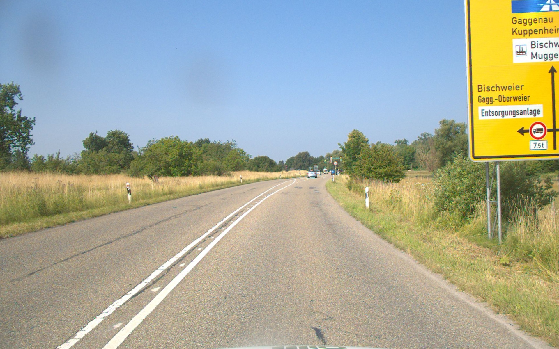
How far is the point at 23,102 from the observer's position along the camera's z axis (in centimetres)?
4204

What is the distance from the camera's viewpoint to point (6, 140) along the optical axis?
39.9 metres

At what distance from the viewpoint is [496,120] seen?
995 centimetres

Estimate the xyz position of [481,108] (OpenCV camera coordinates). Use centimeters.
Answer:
(419, -128, 996)

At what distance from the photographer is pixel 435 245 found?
34.6 feet

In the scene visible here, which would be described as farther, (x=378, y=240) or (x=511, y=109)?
(x=378, y=240)

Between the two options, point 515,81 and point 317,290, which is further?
point 515,81

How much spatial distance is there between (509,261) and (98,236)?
346 inches

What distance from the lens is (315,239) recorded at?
36.6 feet

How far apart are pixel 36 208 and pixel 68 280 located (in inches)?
389

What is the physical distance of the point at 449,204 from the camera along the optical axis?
13723mm

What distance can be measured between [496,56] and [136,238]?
8793 mm

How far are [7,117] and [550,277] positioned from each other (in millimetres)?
43442

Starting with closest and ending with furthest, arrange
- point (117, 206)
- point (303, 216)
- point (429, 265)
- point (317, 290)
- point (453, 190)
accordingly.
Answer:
point (317, 290) < point (429, 265) < point (453, 190) < point (303, 216) < point (117, 206)

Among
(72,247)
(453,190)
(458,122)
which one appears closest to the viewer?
(72,247)

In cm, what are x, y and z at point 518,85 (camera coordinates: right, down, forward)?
(496, -175, 993)

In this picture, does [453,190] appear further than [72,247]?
Yes

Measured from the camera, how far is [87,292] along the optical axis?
6026 millimetres

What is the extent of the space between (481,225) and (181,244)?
7.16m

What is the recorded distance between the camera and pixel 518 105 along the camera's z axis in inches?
391

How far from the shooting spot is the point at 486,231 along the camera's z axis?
1111 cm

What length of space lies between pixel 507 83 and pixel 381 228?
463 cm

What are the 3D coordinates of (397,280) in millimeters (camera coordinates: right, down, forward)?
(1682, 1532, 6949)
